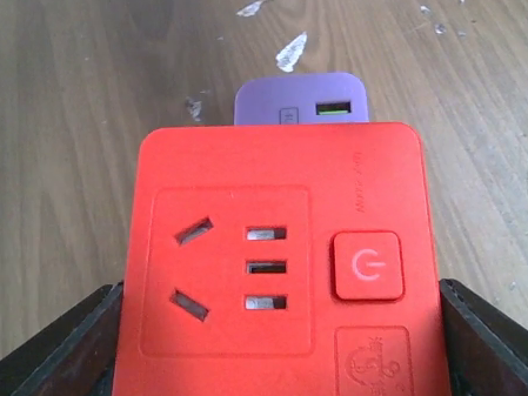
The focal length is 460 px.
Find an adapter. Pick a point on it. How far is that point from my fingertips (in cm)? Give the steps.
Where the fingertips would meet: at (281, 313), depth: about 9.5 cm
Adapter: at (281, 289), depth: about 8.5 cm
Ahead = object depth - fingertip depth = 8.5 - 9.5 = -1.0 cm
Right of the fingertips: about 0.0 cm
Down from the fingertips: about -0.8 cm
Total distance = sqrt(ahead^2 + right^2 + down^2) = sqrt((-1.0)^2 + 0.0^2 + (-0.8)^2) = 1.3 cm
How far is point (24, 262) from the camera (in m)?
0.188
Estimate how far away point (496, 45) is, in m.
0.205
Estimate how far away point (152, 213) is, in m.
0.092
